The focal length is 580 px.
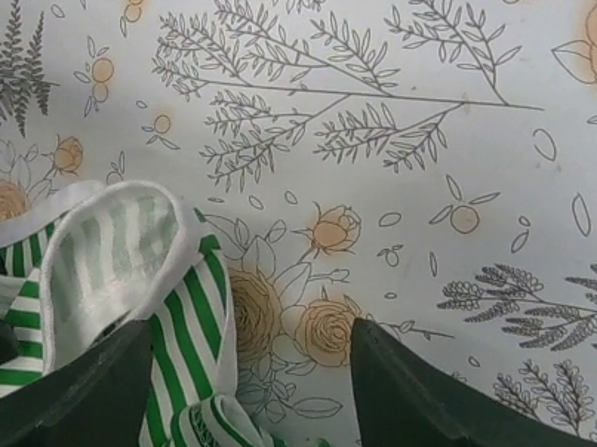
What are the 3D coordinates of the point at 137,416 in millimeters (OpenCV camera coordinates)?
(-36, 43, 125)

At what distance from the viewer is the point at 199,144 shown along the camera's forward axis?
24.4cm

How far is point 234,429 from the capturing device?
0.17 meters

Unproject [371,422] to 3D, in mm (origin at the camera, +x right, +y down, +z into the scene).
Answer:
(15, 43, 124)

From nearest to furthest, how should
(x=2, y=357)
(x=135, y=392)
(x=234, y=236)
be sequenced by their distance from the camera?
(x=135, y=392)
(x=2, y=357)
(x=234, y=236)

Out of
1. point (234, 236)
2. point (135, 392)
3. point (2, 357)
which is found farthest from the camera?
point (234, 236)

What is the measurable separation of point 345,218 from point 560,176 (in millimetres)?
72

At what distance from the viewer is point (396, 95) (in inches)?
8.25

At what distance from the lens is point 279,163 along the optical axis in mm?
229

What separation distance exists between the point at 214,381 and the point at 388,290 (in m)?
0.07

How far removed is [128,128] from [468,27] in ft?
0.48

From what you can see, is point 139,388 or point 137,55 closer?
point 139,388

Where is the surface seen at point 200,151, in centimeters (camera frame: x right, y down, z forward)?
(-4.1, -3.0, 24.4)

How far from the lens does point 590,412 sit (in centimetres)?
18.7

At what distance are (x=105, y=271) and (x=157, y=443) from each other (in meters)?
0.06

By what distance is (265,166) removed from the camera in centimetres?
23.1

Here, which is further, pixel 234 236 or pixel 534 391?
pixel 234 236

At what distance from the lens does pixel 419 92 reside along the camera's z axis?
0.21 meters

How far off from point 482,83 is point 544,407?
108 millimetres

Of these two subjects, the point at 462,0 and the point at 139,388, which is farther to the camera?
the point at 462,0

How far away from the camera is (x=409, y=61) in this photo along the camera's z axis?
0.680ft

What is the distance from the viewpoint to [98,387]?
0.10 m

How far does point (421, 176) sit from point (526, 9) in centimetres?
6.1
